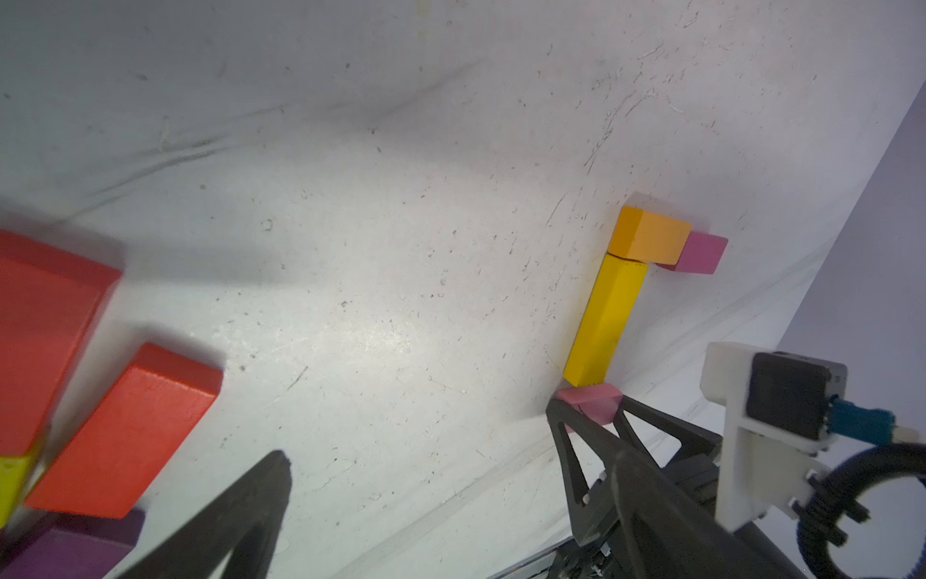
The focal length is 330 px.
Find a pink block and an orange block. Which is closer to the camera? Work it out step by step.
Pink block: pixel (702, 252), depth ≈ 24.6 cm
Orange block: pixel (130, 437), depth ≈ 11.5 cm
Depths: 11.5 < 24.6
Answer: orange block
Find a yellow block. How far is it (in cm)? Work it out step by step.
Location: (622, 274)
Endpoints: (580, 386), (627, 260)
Size in the image = √((627 - 580)² + (386 - 260)²) = 134 px
Real size ≈ 8.9 cm
Distance from the camera = focal length · real size / size in the image = 330 · 8.9 / 134 = 21.9 cm
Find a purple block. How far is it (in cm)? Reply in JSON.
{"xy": [72, 545], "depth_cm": 11.9}
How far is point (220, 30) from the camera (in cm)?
9.9
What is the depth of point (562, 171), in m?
0.18
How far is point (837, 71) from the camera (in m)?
0.27
